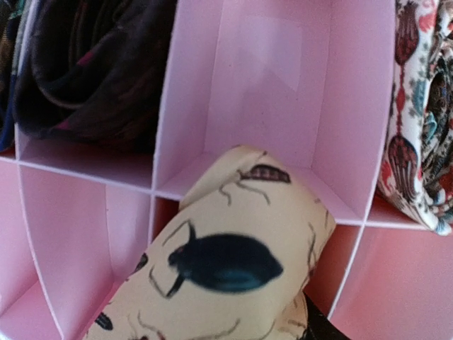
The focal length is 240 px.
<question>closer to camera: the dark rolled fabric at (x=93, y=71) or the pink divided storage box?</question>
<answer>The dark rolled fabric</answer>
